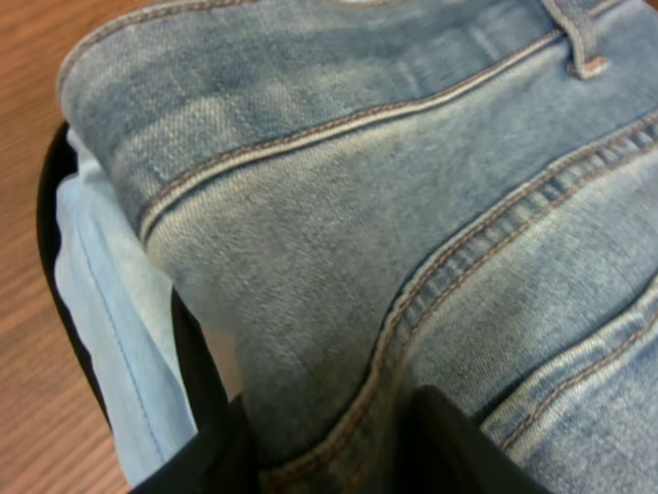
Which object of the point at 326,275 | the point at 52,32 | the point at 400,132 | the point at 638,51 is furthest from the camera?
the point at 52,32

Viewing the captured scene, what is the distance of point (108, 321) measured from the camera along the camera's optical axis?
0.138m

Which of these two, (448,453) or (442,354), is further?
(442,354)

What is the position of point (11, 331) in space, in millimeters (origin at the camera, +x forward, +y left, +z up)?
(154, 109, -29)

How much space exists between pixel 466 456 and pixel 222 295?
1.87 inches

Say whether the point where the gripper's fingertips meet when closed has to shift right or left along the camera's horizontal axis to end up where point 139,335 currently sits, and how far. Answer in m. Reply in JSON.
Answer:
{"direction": "left", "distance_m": 0.059}

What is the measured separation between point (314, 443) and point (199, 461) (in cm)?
2.2

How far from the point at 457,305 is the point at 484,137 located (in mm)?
48

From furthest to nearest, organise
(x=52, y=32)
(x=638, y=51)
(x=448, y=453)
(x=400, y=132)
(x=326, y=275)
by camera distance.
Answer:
(x=52, y=32)
(x=638, y=51)
(x=400, y=132)
(x=326, y=275)
(x=448, y=453)

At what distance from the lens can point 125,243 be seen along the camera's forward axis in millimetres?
138

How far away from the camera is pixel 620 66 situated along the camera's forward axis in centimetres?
13.4

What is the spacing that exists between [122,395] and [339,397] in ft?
0.279

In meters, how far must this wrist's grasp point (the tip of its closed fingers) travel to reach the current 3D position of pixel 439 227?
0.048

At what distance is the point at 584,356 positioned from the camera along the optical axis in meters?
0.105

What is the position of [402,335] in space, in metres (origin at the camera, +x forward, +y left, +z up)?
(0.095, -0.016, -0.019)

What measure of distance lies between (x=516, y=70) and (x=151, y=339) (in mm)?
133

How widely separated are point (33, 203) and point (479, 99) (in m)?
0.164

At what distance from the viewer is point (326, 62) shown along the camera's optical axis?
0.345ft

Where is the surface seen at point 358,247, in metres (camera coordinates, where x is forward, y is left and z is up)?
(0.095, -0.006, 0.000)

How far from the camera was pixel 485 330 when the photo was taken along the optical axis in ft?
0.331

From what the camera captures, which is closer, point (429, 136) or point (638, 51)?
point (429, 136)

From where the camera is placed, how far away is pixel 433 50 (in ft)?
0.400

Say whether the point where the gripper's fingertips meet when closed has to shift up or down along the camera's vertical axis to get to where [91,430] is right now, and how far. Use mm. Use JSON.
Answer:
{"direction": "down", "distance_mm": 25}

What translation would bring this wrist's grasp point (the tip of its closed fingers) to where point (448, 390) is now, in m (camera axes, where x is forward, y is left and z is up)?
(0.001, -0.024, 0.003)

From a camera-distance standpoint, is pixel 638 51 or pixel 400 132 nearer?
pixel 400 132

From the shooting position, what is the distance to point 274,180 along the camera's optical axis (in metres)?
0.091

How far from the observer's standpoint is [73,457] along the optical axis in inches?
5.58
